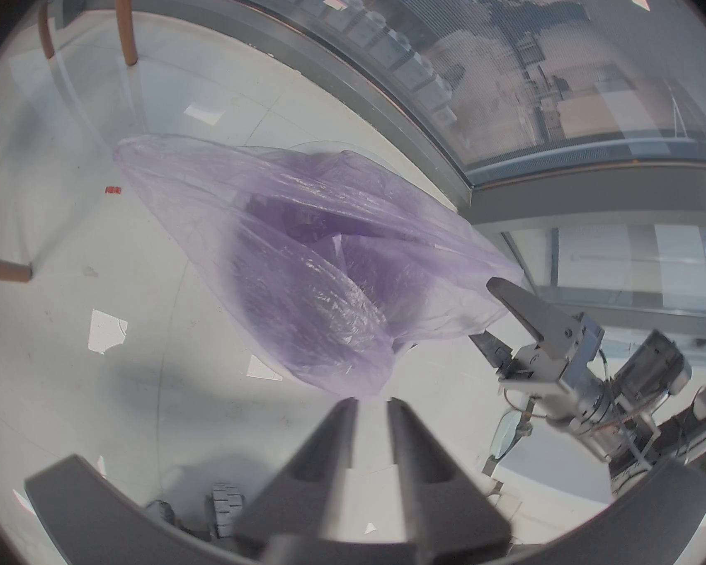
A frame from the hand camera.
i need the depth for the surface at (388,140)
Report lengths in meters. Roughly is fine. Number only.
0.51
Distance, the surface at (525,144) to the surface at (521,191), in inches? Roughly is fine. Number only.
6
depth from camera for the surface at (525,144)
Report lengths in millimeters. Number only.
417
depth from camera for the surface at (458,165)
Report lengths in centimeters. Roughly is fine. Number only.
60
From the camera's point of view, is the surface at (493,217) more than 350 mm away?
yes
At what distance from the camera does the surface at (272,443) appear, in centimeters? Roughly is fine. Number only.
37
